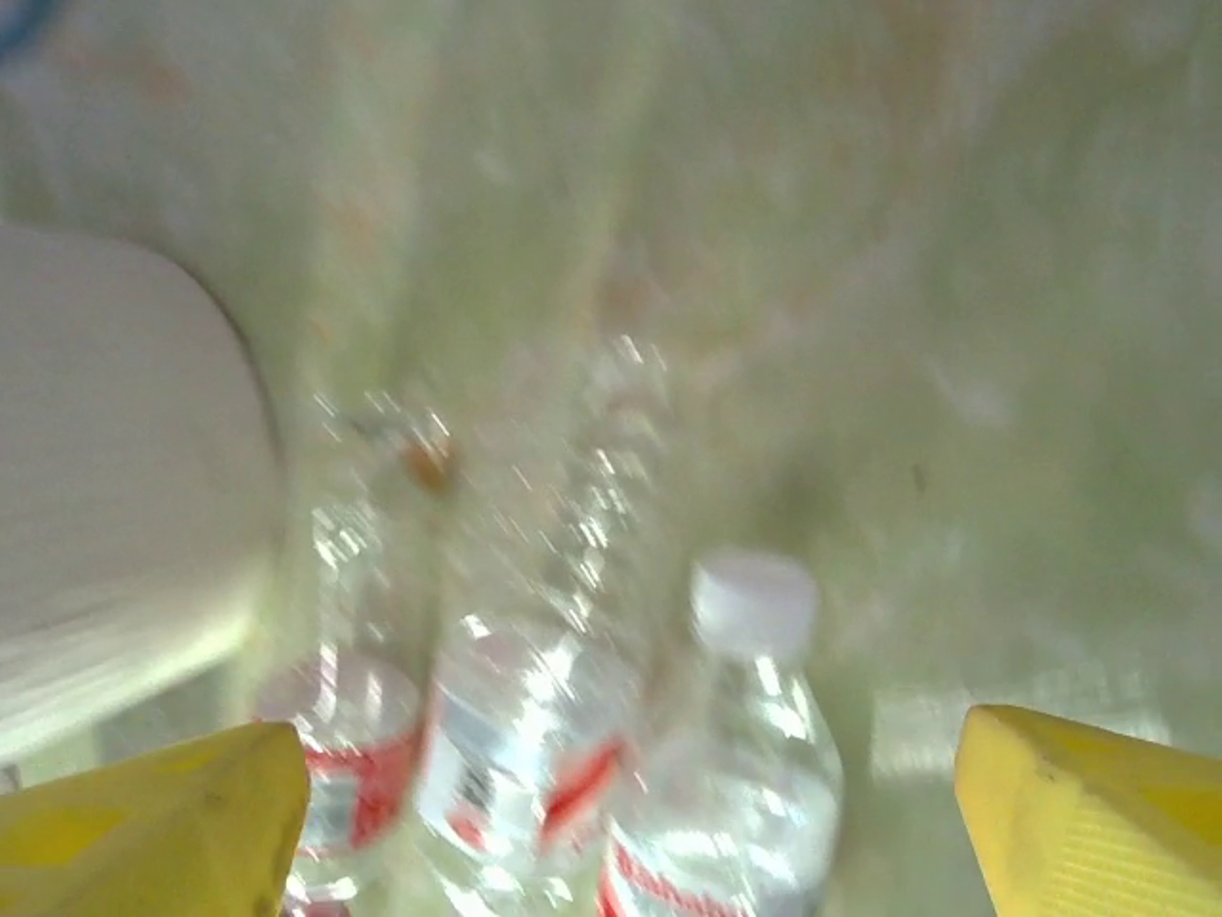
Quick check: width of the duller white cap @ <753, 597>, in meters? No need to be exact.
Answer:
0.03 m.
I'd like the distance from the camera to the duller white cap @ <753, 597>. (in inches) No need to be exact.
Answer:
8 in.
